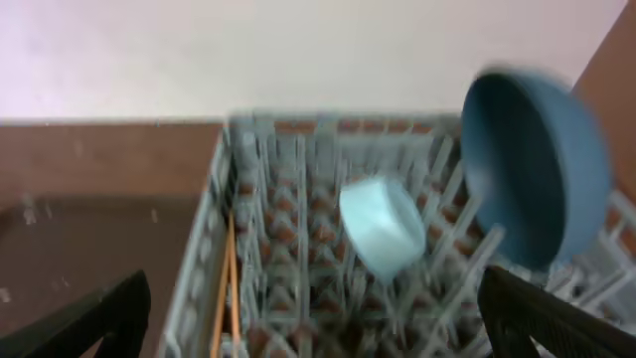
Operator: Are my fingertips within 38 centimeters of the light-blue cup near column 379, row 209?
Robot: yes
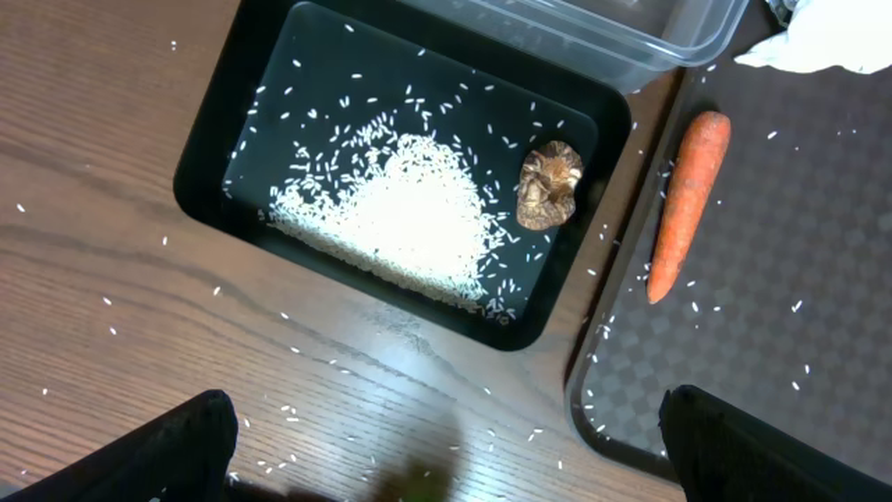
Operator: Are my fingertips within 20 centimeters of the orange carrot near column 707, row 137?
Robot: no
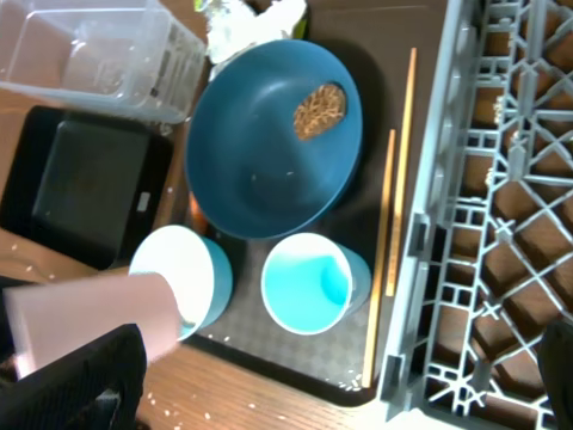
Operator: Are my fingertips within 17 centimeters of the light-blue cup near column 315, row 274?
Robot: no
